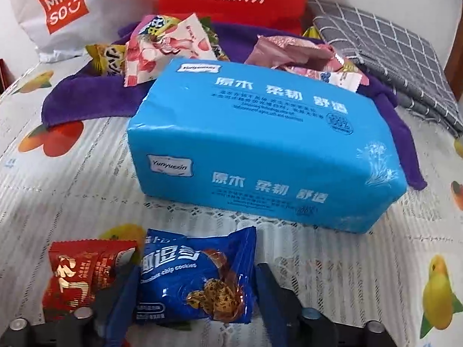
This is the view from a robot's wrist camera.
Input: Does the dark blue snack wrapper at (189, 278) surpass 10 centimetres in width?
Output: No
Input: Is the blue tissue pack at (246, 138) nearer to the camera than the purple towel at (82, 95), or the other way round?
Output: From the camera's viewpoint, the closer of the purple towel at (82, 95) and the blue tissue pack at (246, 138) is the blue tissue pack.
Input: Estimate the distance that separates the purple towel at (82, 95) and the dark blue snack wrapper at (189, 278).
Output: The distance of the purple towel at (82, 95) from the dark blue snack wrapper at (189, 278) is about 19.2 centimetres.
